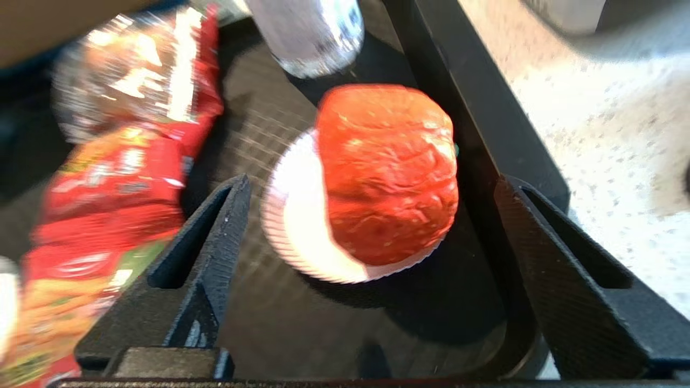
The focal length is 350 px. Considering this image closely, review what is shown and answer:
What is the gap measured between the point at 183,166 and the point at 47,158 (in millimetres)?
178

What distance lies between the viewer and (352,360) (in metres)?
0.158

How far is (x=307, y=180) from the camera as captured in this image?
201 millimetres

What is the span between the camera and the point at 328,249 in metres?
0.176

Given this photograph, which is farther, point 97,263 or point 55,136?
point 55,136

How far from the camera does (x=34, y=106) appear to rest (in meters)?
0.345

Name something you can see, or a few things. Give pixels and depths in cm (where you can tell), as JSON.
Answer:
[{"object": "white fluted paper cup", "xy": [293, 226], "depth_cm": 18.7}, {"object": "black tray", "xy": [302, 334], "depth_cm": 17.0}, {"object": "pale speckled countertop", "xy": [593, 135]}, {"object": "red snack packet", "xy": [114, 177]}, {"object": "clear bottle", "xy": [313, 32]}]

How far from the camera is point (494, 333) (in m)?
0.150

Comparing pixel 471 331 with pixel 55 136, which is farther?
pixel 55 136

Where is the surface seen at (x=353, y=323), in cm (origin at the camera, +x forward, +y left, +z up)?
(16.6, -0.5, -6.1)

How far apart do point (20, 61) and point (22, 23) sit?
0.040m

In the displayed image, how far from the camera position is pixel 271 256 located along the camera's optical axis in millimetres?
197

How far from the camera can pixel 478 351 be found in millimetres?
148

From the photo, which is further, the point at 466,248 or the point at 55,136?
the point at 55,136

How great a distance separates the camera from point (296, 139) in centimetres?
23.2

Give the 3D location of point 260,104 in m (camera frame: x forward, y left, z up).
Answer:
(0.256, 0.061, 0.067)

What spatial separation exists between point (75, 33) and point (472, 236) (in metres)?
0.399

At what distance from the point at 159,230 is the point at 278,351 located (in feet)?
0.312
